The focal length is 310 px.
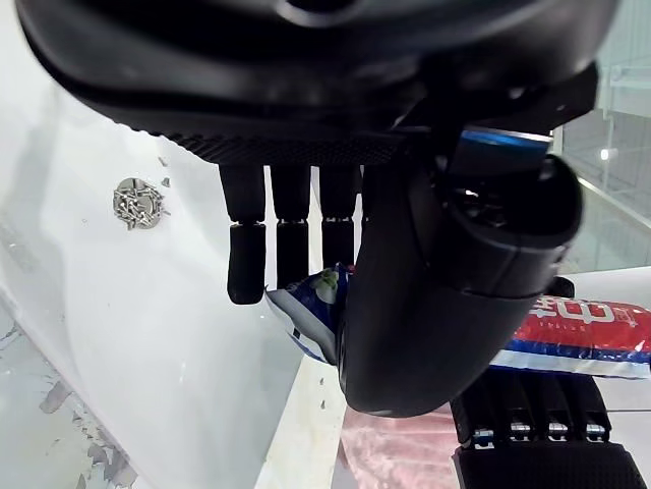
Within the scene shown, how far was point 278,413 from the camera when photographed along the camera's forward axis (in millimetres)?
348

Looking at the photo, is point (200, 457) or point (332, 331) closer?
point (332, 331)

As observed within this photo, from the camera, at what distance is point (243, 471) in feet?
0.91

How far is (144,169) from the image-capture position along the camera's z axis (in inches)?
14.55

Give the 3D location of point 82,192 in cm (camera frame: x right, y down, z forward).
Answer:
(-25.5, -6.4, 30.5)

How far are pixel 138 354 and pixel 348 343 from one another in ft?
1.03

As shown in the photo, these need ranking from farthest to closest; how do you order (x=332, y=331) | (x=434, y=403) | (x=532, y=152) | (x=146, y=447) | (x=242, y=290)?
(x=146, y=447), (x=242, y=290), (x=332, y=331), (x=434, y=403), (x=532, y=152)

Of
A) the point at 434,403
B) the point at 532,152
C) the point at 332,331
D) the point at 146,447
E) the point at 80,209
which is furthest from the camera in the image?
the point at 80,209

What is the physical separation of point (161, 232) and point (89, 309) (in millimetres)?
124

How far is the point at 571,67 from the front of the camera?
0.05 metres

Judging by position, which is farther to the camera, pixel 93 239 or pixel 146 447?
pixel 93 239

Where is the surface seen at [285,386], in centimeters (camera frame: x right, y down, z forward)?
(-6.6, 15.7, 37.2)

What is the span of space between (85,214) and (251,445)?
0.28 m

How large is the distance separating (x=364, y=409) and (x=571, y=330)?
0.09 meters

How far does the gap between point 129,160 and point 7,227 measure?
14.4cm

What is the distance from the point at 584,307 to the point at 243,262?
14.8cm

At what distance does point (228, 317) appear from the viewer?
42.1cm

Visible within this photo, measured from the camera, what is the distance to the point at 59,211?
0.28 metres

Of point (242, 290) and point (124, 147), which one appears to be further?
point (124, 147)

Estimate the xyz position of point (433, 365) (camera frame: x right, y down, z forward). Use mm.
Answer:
(20, 23, 66)

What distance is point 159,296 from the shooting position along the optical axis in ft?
1.20

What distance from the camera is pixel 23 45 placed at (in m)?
0.24

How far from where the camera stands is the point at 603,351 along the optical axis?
121 millimetres
